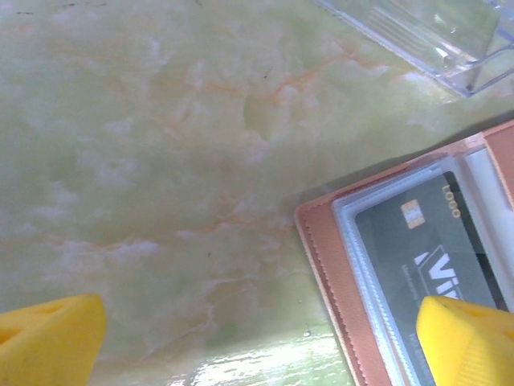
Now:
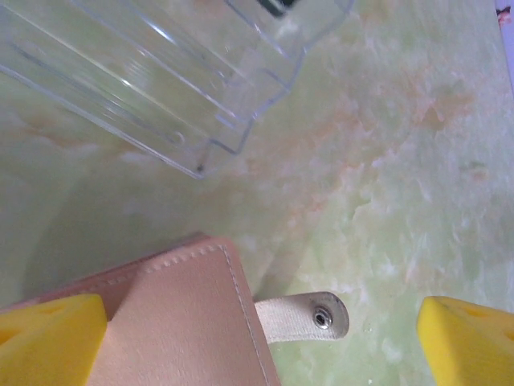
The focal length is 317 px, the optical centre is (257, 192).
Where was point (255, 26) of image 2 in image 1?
out of view
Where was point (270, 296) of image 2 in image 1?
out of view
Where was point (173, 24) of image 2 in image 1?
out of view
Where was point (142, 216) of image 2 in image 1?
[422, 128]
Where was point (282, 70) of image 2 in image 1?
out of view
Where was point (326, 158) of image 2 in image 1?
out of view
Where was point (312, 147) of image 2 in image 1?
out of view
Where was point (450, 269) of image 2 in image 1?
out of view
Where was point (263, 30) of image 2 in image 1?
out of view
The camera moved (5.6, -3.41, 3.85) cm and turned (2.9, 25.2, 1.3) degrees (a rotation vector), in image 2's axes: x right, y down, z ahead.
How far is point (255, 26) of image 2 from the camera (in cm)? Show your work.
Match in image 1: out of view, so can't triangulate
Estimated depth ≈ 18.7 cm
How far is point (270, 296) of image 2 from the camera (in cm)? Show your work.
Match in image 1: out of view, so can't triangulate
Estimated depth ≈ 16.8 cm
